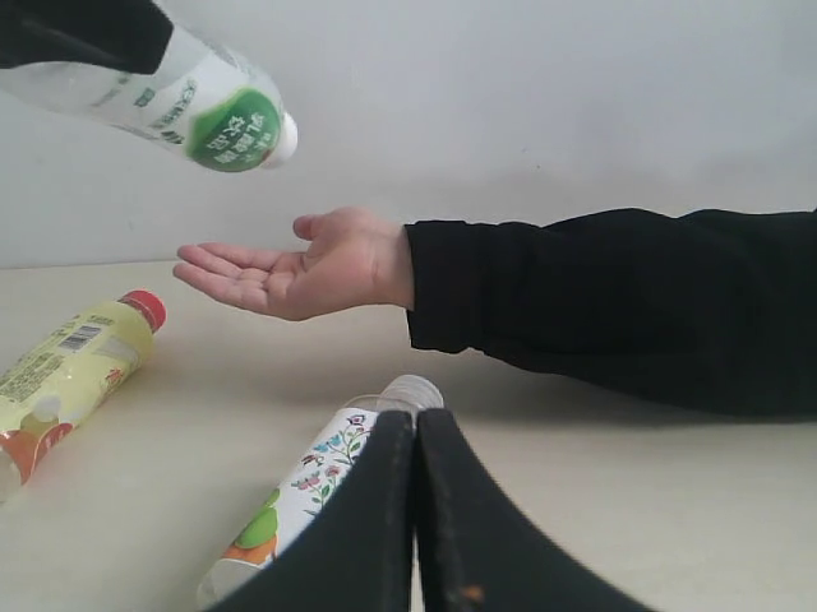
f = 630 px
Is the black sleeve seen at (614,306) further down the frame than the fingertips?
No.

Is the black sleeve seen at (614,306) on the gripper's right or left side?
Right.

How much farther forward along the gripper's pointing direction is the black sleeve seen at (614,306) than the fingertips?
247 mm.

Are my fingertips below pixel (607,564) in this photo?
No.

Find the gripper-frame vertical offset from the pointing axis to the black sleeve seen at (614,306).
73 mm down.

